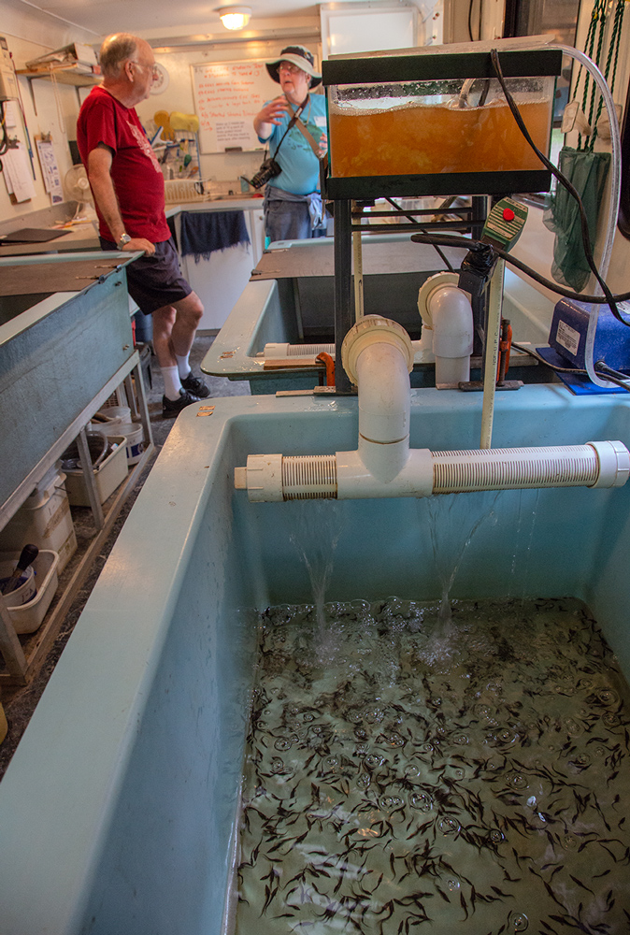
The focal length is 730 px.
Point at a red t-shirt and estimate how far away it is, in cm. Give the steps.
Pixel: (125, 164)
Edge pixels: (93, 89), (157, 242)
Size in the image = √((157 − 93)² + (242 − 89)²) = 166 px
True size ≈ 77.1 cm
Distance from the camera = focal length × true size ÷ size in the image = 730 × 77.1 ÷ 166 = 339.1 cm
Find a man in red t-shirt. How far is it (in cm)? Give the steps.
Pixel: (138, 209)
Edge pixels: (105, 41), (183, 406)
Size in the image = √((183 − 105)² + (406 − 41)²) = 373 px
True size ≈ 175.2 cm
Distance from the camera = focal length × true size ÷ size in the image = 730 × 175.2 ÷ 373 = 342.9 cm
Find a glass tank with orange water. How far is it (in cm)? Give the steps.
Pixel: (436, 127)
Edge pixels: (330, 133), (551, 120)
Size in the image = √((551 − 330)² + (133 − 120)²) = 221 px
True size ≈ 45.7 cm
Distance from the camera = focal length × true size ÷ size in the image = 730 × 45.7 ÷ 221 = 151.0 cm
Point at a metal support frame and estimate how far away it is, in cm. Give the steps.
Pixel: (342, 289)
Edge pixels: (340, 392), (344, 201)
Size in the image = √((344 − 340)² + (392 − 201)²) = 191 px
True size ≈ 46.8 cm
Distance from the camera = focal length × true size ÷ size in the image = 730 × 46.8 ÷ 191 = 178.9 cm
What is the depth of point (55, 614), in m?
2.40
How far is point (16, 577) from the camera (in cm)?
230.7
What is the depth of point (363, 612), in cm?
205.2
